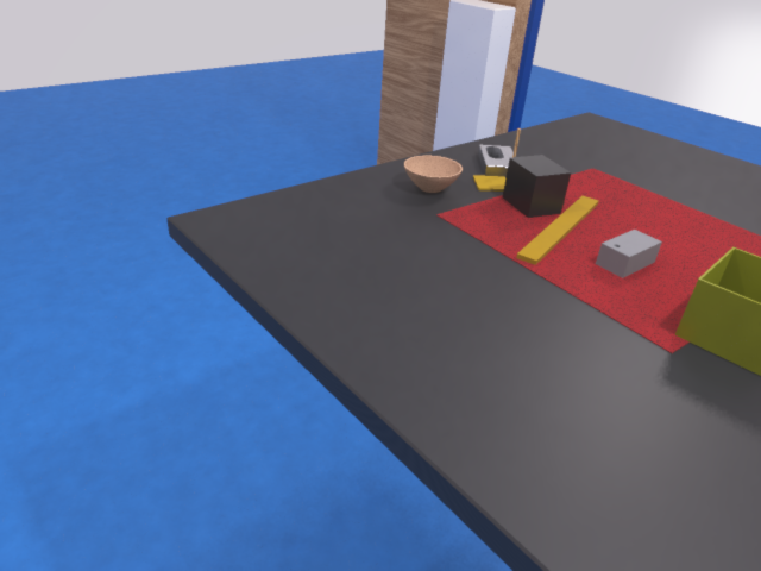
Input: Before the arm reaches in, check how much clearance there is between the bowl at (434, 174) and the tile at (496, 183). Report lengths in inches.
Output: 1.5 inches
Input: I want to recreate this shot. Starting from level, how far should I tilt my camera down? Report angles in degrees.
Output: 33 deg
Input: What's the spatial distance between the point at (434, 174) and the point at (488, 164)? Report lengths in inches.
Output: 3.6 inches
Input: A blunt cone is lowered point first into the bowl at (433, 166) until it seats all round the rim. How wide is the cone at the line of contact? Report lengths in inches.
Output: 3.0 inches
